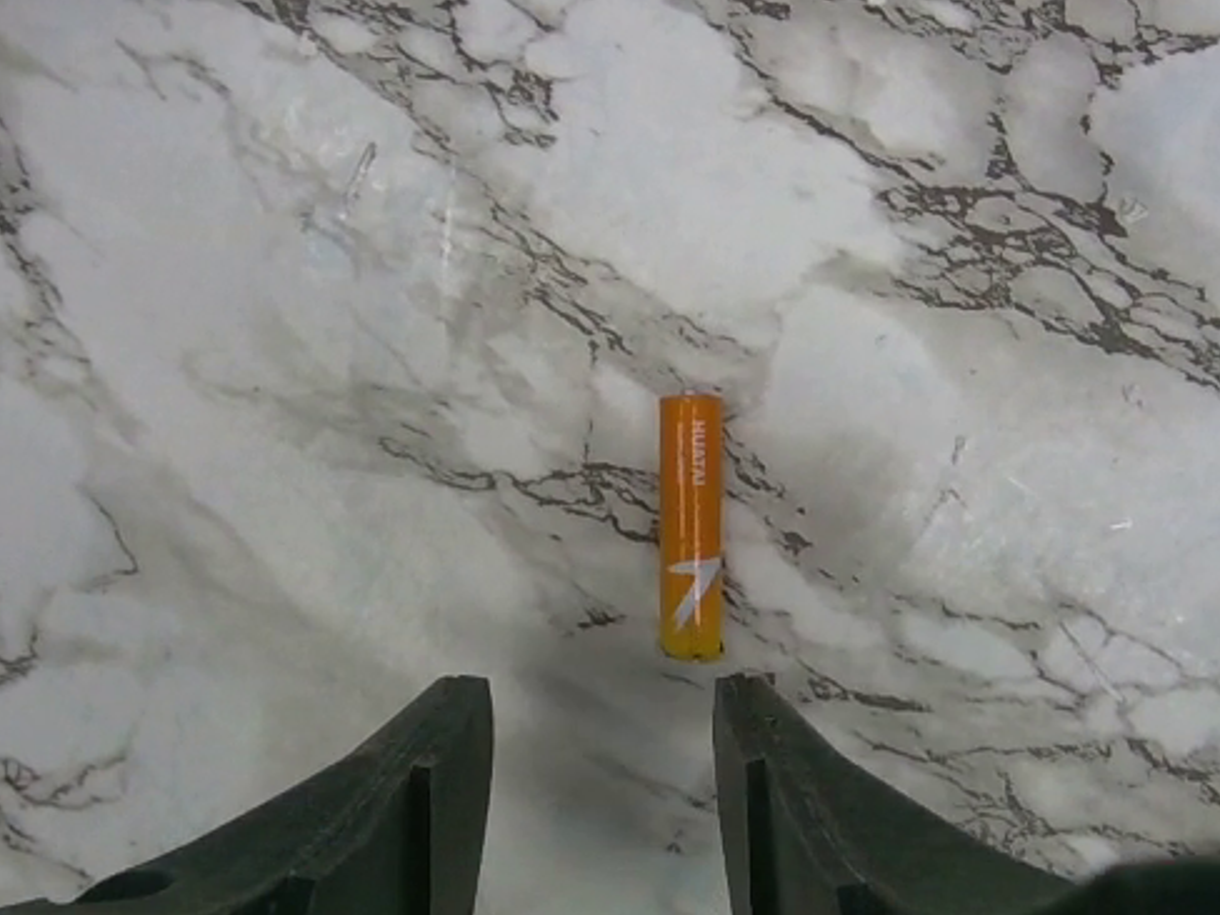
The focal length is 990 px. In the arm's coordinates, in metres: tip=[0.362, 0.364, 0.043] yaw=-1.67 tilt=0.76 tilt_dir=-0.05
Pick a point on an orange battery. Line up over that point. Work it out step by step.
Orange battery: pixel (688, 561)
Going straight down, the gripper lands at: (613, 667)
Error right in the image ≈ 0.013 m
Error up in the image ≈ 0.019 m
Image right, in the arm's axes = (cos(yaw), sin(yaw)) = (cos(-1.67), sin(-1.67)) = (-0.099, -0.995)
Image up, in the arm's axes = (-sin(yaw), cos(yaw)) = (0.995, -0.099)
Move = error right × image right + error up × image up = 0.013 × (-0.099, -0.995) + 0.019 × (0.995, -0.099) = (0.018, -0.015) m
Target = tip + move = (0.362, 0.364) + (0.018, -0.015) = (0.380, 0.349) m
Distance to move = √(0.018² + (-0.015)²) = 0.023 m
Lined up already (within 0.02 m)? 0.023 ≥ 0.02, so no
